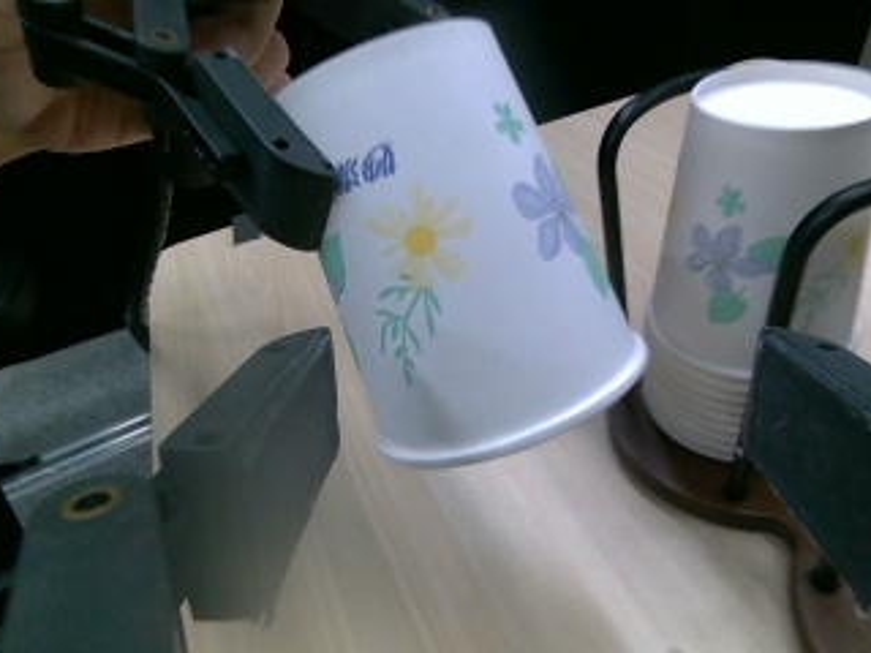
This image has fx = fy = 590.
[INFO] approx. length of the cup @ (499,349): 84 millimetres
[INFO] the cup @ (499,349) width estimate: 55 millimetres
